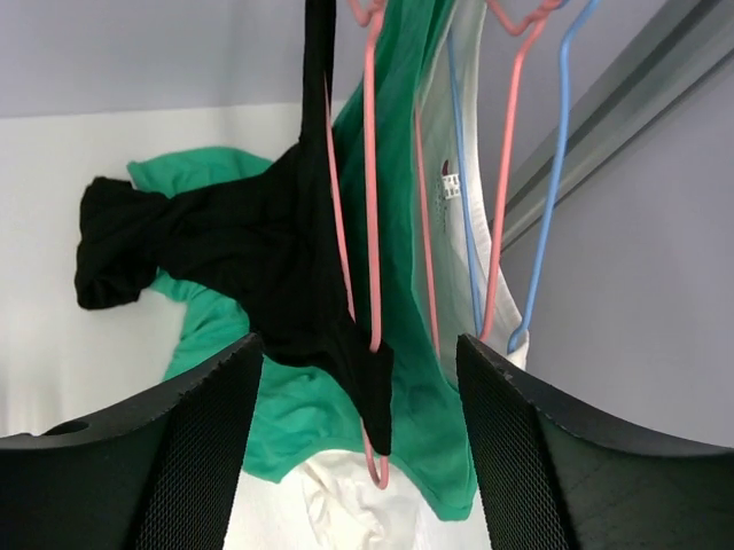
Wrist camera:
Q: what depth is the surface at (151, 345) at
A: about 20.2 in
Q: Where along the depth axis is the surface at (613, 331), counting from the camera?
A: about 15.8 in
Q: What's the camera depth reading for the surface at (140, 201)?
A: about 20.2 in
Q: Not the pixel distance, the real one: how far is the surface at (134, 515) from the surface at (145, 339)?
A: about 19.6 in
